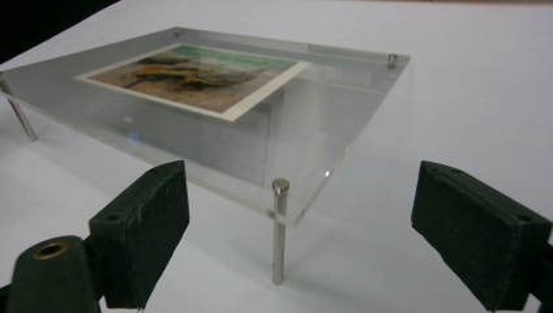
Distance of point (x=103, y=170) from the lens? 0.244 m
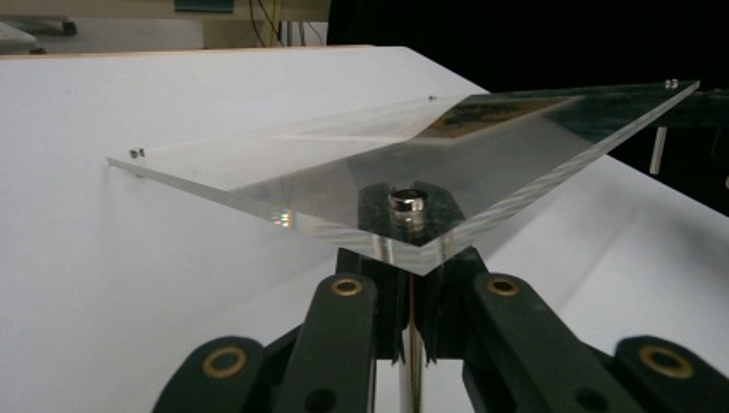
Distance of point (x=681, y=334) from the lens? 0.231 m
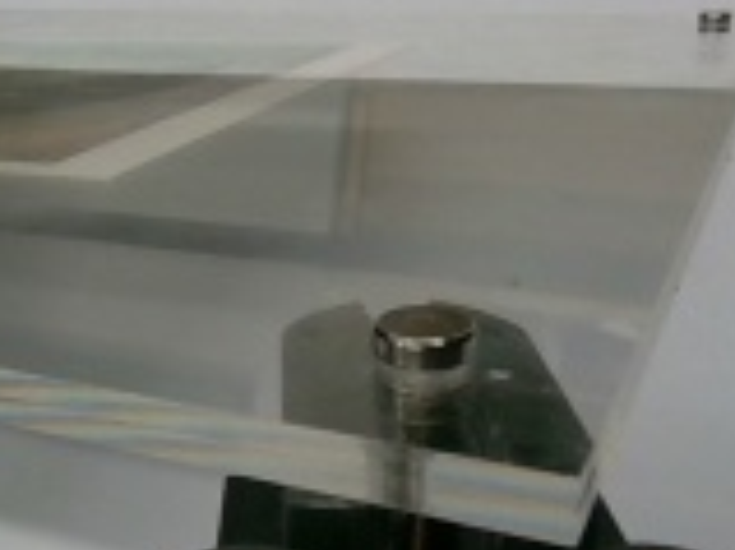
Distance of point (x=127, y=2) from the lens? 0.368 m
